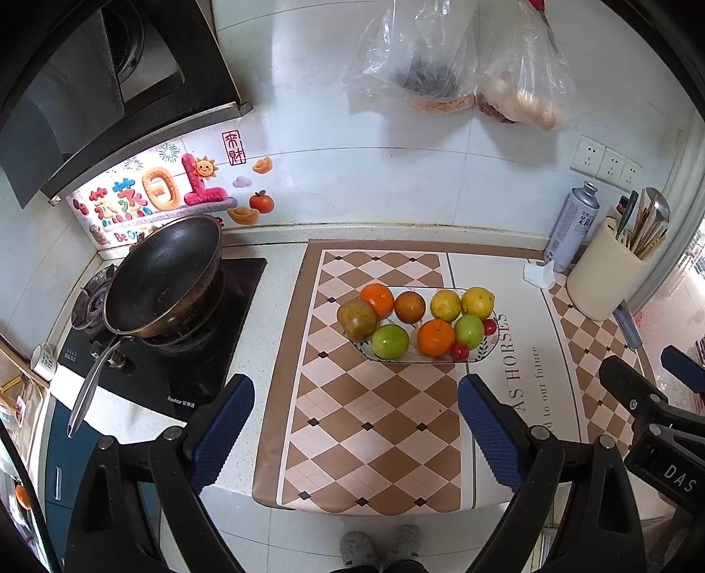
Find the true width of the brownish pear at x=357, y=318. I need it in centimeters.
5.5 cm

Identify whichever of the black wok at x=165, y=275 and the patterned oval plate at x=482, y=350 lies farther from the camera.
the black wok

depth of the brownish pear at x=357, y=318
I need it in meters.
0.402 m

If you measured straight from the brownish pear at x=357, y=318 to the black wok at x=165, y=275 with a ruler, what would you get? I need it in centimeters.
46.4 cm

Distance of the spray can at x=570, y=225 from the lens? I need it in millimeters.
454 mm

